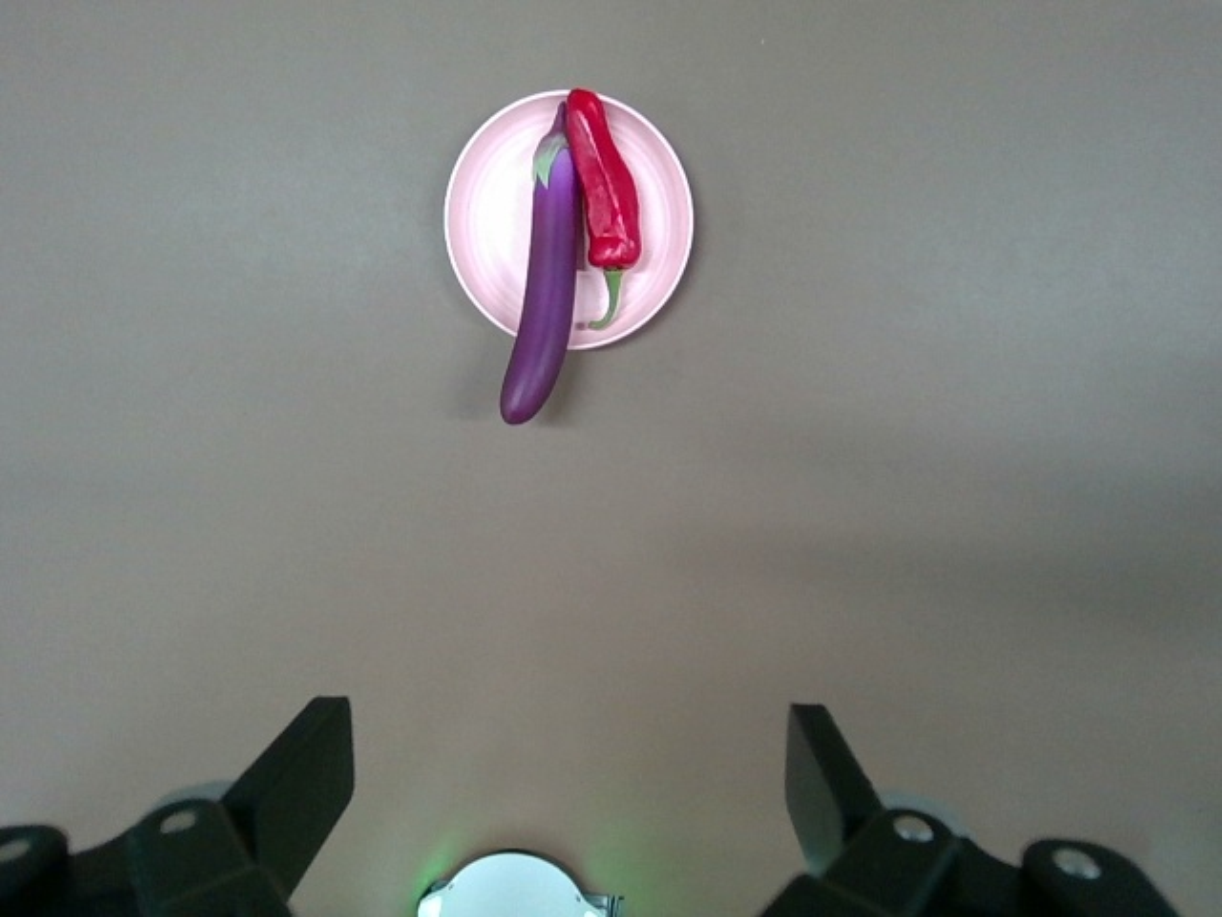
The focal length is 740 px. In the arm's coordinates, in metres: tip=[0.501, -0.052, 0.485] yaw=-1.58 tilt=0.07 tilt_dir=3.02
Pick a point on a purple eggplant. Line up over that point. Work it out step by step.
Purple eggplant: pixel (545, 325)
Spot straight below the gripper: (609, 450)
Gap right in the image: about -0.046 m
Gap up in the image: about 0.107 m
Image right, in the arm's axes = (cos(yaw), sin(yaw)) = (cos(-1.58), sin(-1.58)) = (-0.009, -1.000)
Image up, in the arm's axes = (-sin(yaw), cos(yaw)) = (1.000, -0.009)
Move = gap right * image right + gap up * image up = -0.046 * (-0.009, -1.000) + 0.107 * (1.000, -0.009) = (0.107, 0.045) m
Goal = tip + move = (0.501, -0.052) + (0.107, 0.045) = (0.608, -0.007) m
Distance to move = sqrt(0.107^2 + 0.045^2) = 0.116 m
Lined up before the move (within 0.02 m)? 0.116 >= 0.02, so no
